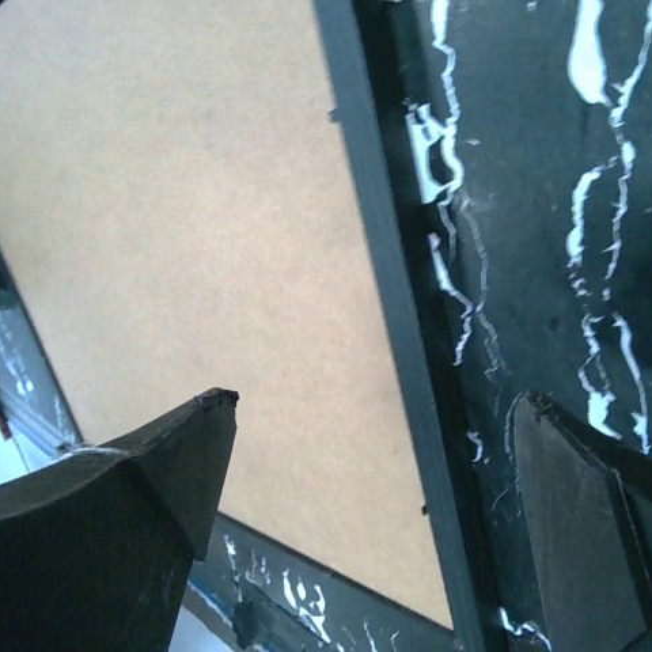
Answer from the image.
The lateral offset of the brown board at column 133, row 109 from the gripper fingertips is 114 millimetres left.
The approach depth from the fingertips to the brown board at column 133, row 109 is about 173 millimetres.
